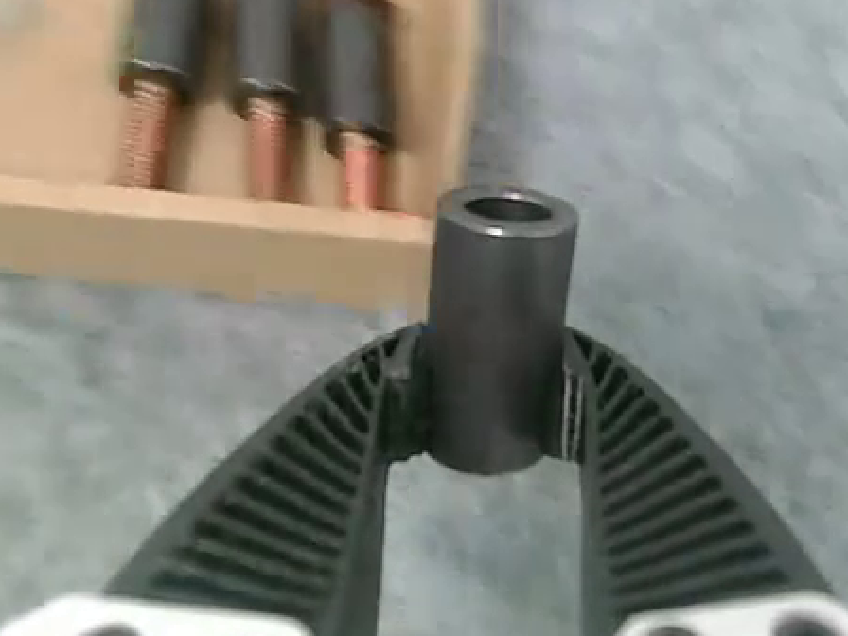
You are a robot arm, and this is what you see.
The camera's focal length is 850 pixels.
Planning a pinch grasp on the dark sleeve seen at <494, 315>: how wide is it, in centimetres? Approximately 2 cm.
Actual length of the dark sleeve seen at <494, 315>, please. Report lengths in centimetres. I make the dark sleeve seen at <494, 315> about 4 cm.
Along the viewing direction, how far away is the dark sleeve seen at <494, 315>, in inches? It's about 4 in away.
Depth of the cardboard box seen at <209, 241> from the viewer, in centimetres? 17 cm, roughly.
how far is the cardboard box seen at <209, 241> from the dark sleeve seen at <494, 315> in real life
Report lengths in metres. The distance is about 0.08 m.
